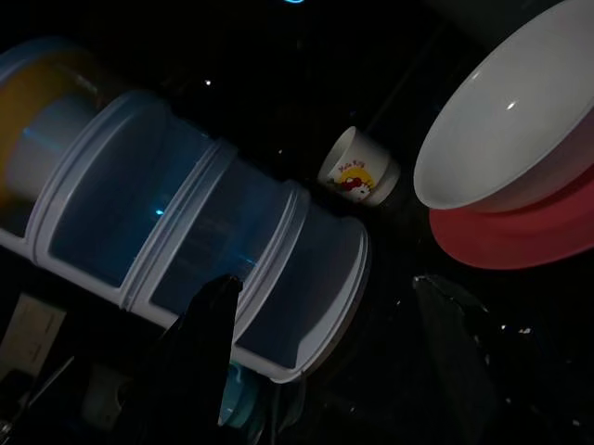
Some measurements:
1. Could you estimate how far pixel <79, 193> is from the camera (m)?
Approximately 0.328 m.
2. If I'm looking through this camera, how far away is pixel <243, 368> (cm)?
44.7 cm or so.
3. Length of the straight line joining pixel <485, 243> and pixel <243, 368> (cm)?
~32.0 cm
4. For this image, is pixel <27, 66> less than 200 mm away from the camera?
no
